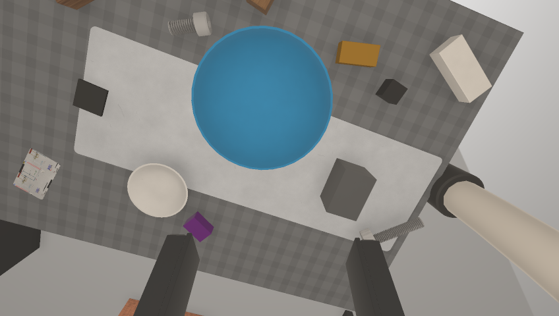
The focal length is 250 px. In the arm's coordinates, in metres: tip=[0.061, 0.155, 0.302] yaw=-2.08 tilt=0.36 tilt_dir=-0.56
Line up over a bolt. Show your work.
Bolt: at (192, 25)
Where the gripper would land: (273, 125)
Gap right in the picture ~ -0.123 m
Gap up in the picture ~ 0.145 m
Picture right, in the arm's axes = (cos(yaw), sin(yaw)) = (cos(-2.08), sin(-2.08)) = (-0.487, -0.873)
Picture up, in the arm's axes = (-sin(yaw), cos(yaw)) = (0.873, -0.487)
Move = gap right * picture right + gap up * picture up = -0.123 * (-0.487, -0.873) + 0.145 * (0.873, -0.487) = (0.186, 0.037) m
New position = tip + move = (0.061, 0.155) + (0.186, 0.037) = (0.247, 0.192) m
Distance to move = sqrt(0.186**2 + 0.037**2) = 0.190 m
Lined up to begin with (within 0.02 m)? 0.190 >= 0.02, so no
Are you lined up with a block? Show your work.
Block: at (347, 189)
Where the gripper would land: (273, 125)
Gap right in the picture ~ 0.122 m
Gap up in the picture ~ -0.091 m
Picture right, in the arm's axes = (cos(yaw), sin(yaw)) = (cos(-2.08), sin(-2.08)) = (-0.487, -0.873)
Picture up, in the arm's axes = (-sin(yaw), cos(yaw)) = (0.873, -0.487)
Move = gap right * picture right + gap up * picture up = 0.122 * (-0.487, -0.873) + (-0.091) * (0.873, -0.487) = (-0.139, -0.062) m
New position = tip + move = (0.061, 0.155) + (-0.139, -0.062) = (-0.078, 0.093) m
Distance to move = sqrt((-0.139)**2 + (-0.062)**2) = 0.152 m
Lined up (within 0.02 m)? 0.152 >= 0.02, so no
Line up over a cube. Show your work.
Cube: at (391, 91)
Where the gripper would land: (273, 125)
Gap right in the picture ~ 0.184 m
Gap up in the picture ~ 0.065 m
Picture right, in the arm's axes = (cos(yaw), sin(yaw)) = (cos(-2.08), sin(-2.08)) = (-0.487, -0.873)
Picture up, in the arm's axes = (-sin(yaw), cos(yaw)) = (0.873, -0.487)
Move = gap right * picture right + gap up * picture up = 0.184 * (-0.487, -0.873) + 0.065 * (0.873, -0.487) = (-0.033, -0.192) m
New position = tip + move = (0.061, 0.155) + (-0.033, -0.192) = (0.028, -0.037) m
Distance to move = sqrt((-0.033)**2 + (-0.192)**2) = 0.195 m
Lined up to begin with (within 0.02 m)? 0.195 >= 0.02, so no
